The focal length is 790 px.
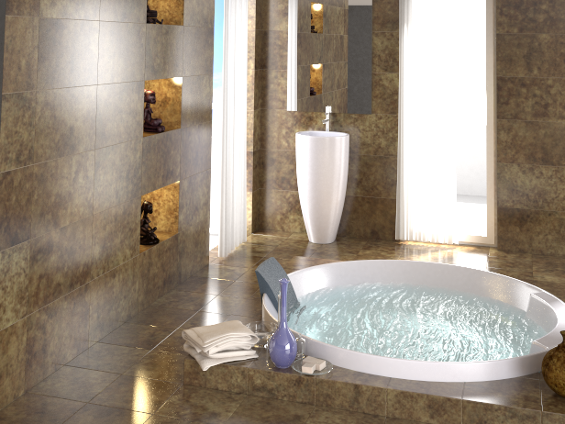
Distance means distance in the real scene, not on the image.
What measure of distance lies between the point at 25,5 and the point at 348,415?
2.41 metres

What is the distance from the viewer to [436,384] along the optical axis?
4.06 metres

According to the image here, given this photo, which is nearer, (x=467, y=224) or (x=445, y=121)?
(x=445, y=121)

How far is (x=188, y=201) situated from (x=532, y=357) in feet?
8.57

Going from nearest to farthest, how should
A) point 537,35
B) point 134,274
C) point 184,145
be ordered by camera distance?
point 134,274
point 184,145
point 537,35

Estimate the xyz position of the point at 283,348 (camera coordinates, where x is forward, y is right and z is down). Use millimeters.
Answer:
(4130, 5, 617)

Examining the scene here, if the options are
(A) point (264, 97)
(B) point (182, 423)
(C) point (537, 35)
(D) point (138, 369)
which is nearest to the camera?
(B) point (182, 423)

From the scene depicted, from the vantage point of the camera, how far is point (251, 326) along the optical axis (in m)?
4.56

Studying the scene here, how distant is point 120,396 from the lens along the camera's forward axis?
13.6 ft

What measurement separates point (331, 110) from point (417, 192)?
1001 millimetres

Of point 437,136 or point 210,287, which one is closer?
point 210,287

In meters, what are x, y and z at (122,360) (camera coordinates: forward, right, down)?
(4.57, -0.84, 0.74)

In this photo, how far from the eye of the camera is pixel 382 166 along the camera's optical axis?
23.2 ft

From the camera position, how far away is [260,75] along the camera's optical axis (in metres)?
7.17

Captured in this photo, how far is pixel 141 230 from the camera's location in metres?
5.44

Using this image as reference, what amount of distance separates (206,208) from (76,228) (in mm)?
1875

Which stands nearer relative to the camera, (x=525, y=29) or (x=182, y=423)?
(x=182, y=423)

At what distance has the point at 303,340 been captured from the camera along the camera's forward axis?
4293 mm

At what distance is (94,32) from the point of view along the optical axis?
430 centimetres

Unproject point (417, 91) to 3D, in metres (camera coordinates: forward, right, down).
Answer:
(6.80, 1.16, -1.00)

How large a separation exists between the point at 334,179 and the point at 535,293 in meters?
2.13

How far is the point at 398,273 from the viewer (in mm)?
5727

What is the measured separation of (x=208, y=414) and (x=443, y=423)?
3.44ft
